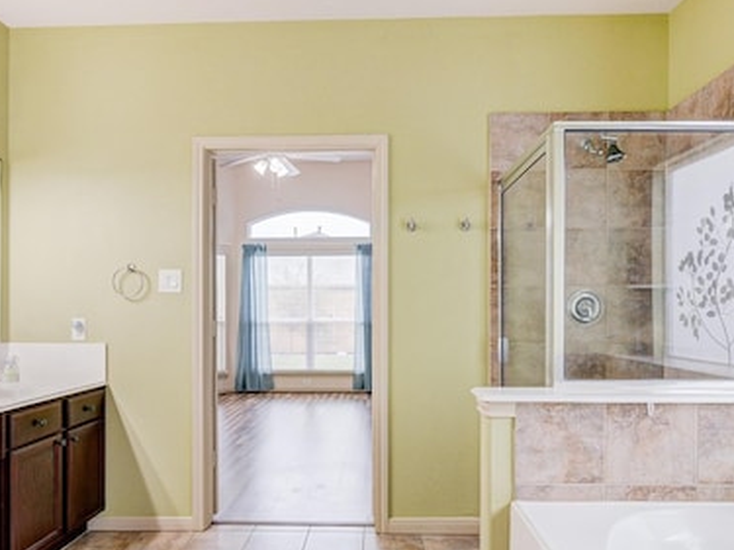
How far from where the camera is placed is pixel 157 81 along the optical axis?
3299mm

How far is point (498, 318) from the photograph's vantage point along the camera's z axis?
129 inches

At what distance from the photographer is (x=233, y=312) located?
8.65 m

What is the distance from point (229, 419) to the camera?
648 cm

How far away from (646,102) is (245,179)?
20.7ft

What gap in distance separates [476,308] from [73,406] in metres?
2.06

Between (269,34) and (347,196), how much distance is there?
5.42 meters

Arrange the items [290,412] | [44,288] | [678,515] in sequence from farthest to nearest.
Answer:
[290,412] → [44,288] → [678,515]

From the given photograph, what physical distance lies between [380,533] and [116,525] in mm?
1400

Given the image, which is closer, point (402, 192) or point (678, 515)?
point (678, 515)

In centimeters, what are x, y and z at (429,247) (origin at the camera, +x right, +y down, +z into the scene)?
(31, -13, 330)

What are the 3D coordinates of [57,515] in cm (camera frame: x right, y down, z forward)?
(-141, 110, 265)

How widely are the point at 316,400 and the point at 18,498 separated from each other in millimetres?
5763

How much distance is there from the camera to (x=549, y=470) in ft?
6.59

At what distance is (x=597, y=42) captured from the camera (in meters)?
3.42

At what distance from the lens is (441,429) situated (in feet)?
10.7

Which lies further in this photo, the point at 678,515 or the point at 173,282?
the point at 173,282

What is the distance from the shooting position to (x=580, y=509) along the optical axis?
6.36ft

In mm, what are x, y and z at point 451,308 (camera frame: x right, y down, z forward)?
(422, 181, 3293)

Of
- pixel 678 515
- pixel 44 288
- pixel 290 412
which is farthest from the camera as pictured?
pixel 290 412

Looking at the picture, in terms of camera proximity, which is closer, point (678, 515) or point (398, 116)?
point (678, 515)

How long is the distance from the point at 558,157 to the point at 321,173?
6.48m

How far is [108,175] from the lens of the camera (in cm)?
326
